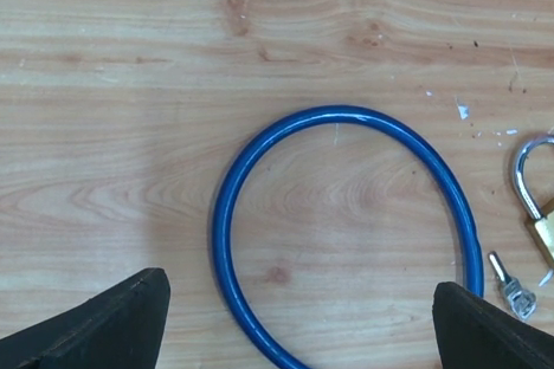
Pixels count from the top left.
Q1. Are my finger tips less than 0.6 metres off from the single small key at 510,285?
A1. Yes.

